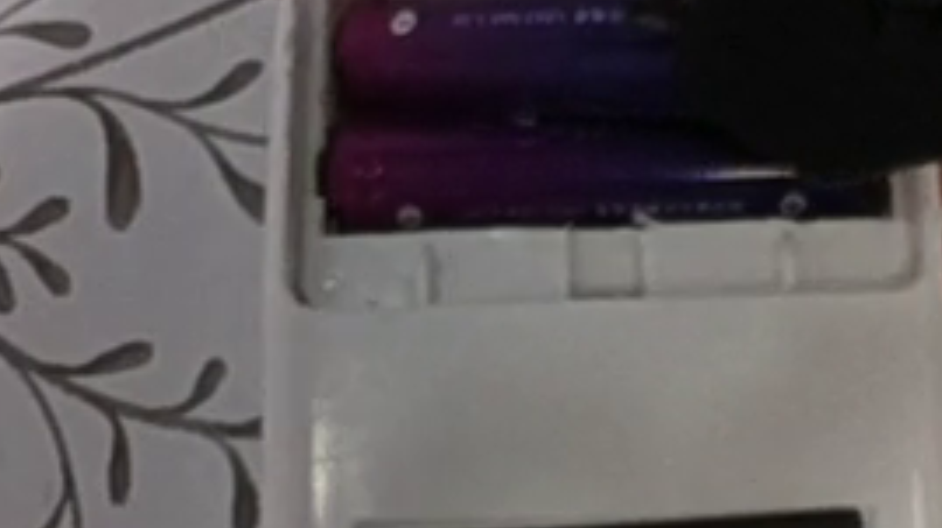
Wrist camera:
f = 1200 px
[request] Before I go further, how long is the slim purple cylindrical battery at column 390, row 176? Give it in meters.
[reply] 0.037 meters
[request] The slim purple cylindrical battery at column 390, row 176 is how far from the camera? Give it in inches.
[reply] 3.6 inches
